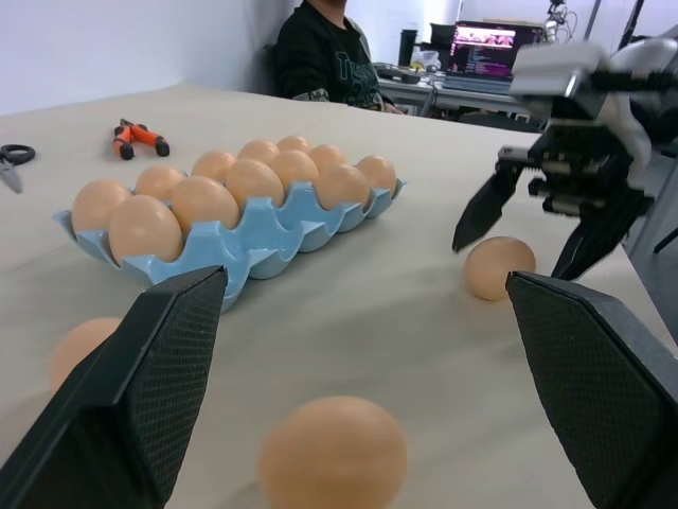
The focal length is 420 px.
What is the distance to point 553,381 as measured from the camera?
0.081 m

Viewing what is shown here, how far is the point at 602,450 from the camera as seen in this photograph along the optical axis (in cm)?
6.7

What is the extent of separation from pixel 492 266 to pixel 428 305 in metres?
0.046

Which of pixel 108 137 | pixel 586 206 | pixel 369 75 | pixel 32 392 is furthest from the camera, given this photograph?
pixel 369 75

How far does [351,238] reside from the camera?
1.132 ft

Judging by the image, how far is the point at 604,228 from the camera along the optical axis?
9.47 inches

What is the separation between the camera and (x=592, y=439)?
0.069 meters

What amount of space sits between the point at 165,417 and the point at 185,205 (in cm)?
20.2

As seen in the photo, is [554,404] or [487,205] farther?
[487,205]

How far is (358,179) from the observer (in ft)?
1.050

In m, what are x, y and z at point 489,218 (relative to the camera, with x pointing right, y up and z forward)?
(0.110, 0.027, 0.301)

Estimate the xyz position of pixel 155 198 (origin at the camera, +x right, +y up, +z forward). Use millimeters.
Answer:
(-108, 34, 247)

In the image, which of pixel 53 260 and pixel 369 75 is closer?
pixel 53 260

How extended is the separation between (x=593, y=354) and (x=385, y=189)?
0.280 meters

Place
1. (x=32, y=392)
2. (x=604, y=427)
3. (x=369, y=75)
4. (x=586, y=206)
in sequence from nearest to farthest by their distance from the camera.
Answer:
1. (x=604, y=427)
2. (x=32, y=392)
3. (x=586, y=206)
4. (x=369, y=75)

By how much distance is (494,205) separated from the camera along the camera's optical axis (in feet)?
0.985

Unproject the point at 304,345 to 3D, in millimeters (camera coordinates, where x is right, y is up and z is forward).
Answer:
(-18, -48, 228)

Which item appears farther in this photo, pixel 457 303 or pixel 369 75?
pixel 369 75

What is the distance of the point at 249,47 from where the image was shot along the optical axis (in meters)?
1.089

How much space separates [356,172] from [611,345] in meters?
0.271

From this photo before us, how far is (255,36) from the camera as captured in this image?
1107mm

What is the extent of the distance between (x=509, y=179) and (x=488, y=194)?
17 millimetres

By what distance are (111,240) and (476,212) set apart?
237 mm
